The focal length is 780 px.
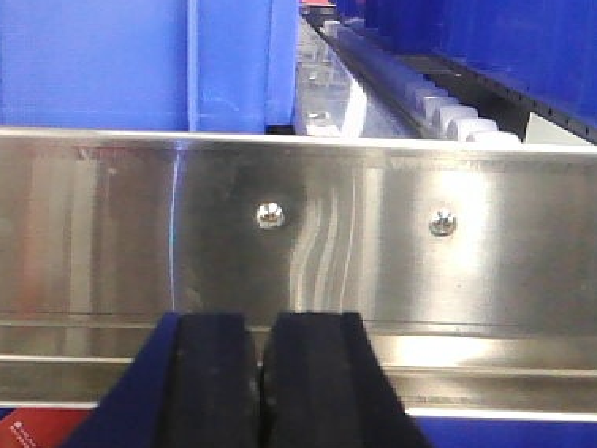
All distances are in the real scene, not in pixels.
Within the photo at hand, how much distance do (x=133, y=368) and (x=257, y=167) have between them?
0.16 metres

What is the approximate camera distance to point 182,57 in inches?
10.22

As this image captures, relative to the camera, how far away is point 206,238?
0.26 meters

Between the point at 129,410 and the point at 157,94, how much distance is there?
18.9 centimetres

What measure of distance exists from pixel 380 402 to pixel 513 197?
0.17 m

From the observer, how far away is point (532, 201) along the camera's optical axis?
246mm

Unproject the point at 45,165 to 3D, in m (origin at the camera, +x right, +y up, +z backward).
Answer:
(-0.083, 0.019, -0.251)

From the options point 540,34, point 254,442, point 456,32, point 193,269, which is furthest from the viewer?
point 456,32

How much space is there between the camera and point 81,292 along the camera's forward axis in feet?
0.85

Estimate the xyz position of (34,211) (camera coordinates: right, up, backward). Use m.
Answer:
(-0.088, 0.004, -0.256)

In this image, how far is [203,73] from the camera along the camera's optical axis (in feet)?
0.87

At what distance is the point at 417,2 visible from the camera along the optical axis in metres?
0.70

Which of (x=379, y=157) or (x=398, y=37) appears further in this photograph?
(x=398, y=37)

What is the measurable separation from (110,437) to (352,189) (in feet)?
0.60

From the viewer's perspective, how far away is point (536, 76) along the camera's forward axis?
0.46 metres

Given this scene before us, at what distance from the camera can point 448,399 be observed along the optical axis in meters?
0.26

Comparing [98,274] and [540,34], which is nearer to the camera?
[98,274]

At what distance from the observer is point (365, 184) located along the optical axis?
0.846 ft

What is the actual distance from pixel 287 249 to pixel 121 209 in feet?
0.19

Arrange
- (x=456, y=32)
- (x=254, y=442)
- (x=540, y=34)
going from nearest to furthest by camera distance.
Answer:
(x=254, y=442) → (x=540, y=34) → (x=456, y=32)

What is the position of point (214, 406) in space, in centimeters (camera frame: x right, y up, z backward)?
(-1.0, -2.0, -9.1)

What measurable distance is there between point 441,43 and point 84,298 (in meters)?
0.49

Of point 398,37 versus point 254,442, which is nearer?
point 254,442
